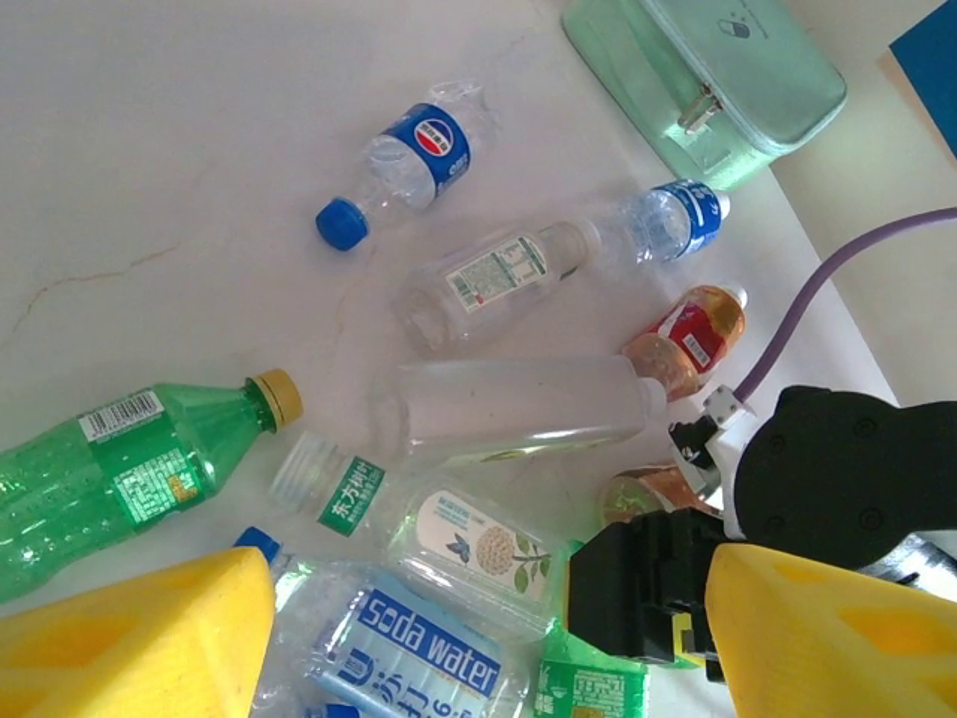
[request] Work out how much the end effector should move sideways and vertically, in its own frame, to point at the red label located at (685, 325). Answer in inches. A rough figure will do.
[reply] In the tool frame, pointing the fingers straight at the red label located at (685, 325) calls for a shift of 6 in to the right and 4 in down.
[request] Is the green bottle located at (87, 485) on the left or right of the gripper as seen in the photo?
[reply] left
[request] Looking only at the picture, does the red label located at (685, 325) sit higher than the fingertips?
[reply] Yes.
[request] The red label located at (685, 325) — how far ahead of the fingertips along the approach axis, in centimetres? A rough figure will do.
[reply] 33 cm.
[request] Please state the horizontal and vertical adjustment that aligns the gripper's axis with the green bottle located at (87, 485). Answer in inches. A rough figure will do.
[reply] The gripper should go 6 in to the left and 3 in down.
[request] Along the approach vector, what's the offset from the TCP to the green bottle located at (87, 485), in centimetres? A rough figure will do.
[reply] I'd say 12 cm.
